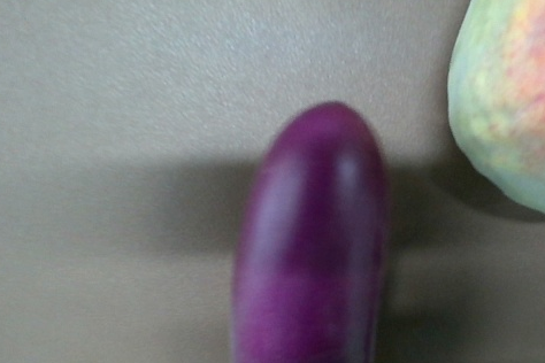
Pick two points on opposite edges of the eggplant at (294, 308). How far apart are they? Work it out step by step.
Real span ~ 3.9 cm
Endpoints: (232, 305), (376, 314)
Span in pixels = sqrt((376 - 232)**2 + (314 - 305)**2) = 144 px
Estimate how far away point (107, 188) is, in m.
0.136
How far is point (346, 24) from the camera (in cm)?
12.8
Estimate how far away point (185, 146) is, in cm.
13.5
